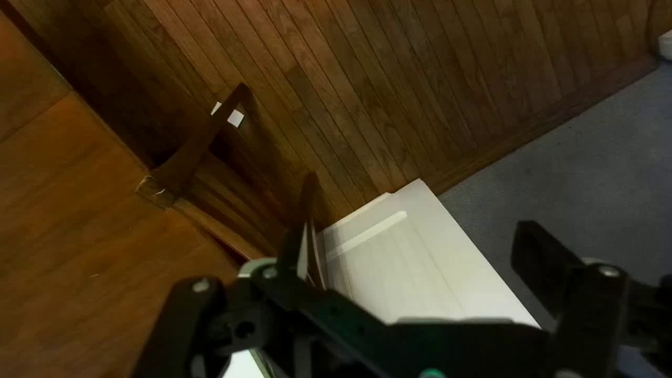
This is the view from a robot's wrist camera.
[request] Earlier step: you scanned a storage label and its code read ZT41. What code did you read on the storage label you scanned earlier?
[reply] ZT41
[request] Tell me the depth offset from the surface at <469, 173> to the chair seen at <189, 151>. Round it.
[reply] Close to -82 cm.
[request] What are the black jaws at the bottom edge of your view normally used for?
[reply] Gripping and holding objects
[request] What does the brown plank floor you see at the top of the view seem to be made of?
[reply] It seems to be made of wood.
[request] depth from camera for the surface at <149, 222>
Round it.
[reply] 60 cm.
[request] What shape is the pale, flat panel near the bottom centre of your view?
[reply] It looks rectangular.
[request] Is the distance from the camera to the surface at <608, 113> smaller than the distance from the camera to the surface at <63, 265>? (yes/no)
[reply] no
